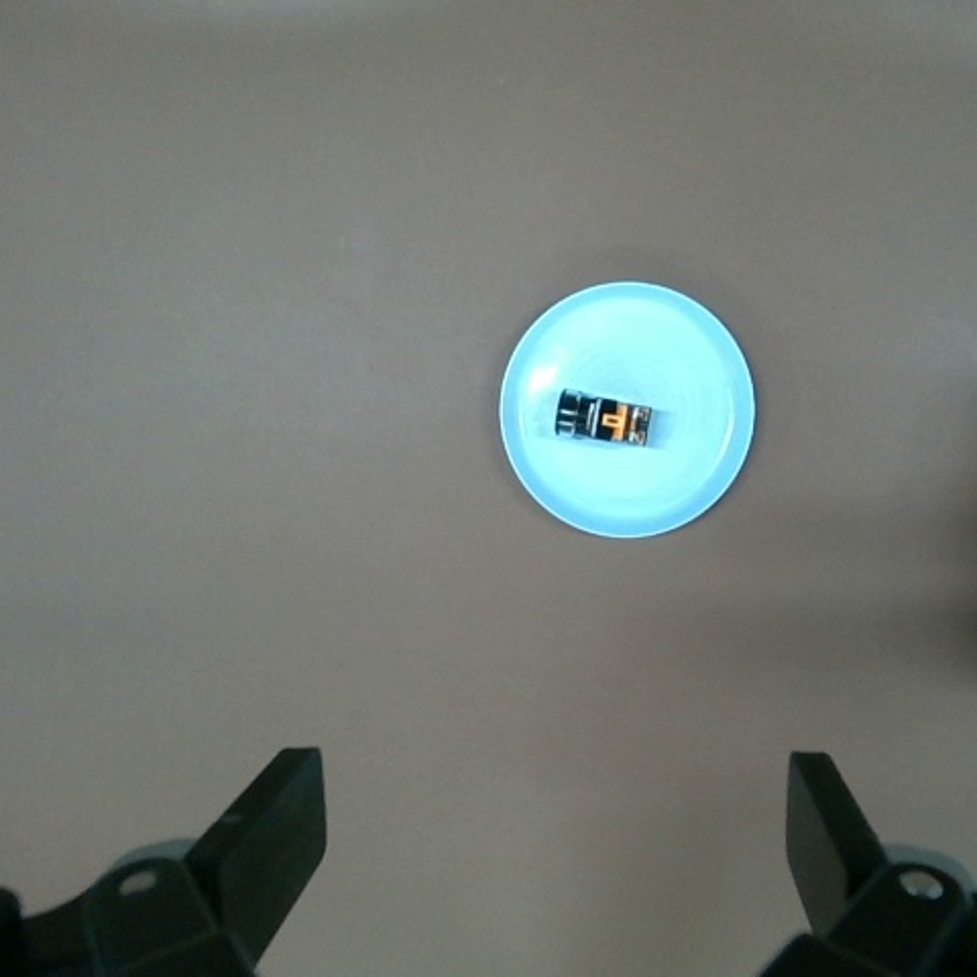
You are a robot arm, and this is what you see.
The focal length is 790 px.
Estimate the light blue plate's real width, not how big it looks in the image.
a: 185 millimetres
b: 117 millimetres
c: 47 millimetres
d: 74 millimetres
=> a
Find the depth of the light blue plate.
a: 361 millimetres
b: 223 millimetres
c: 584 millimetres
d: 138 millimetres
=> c
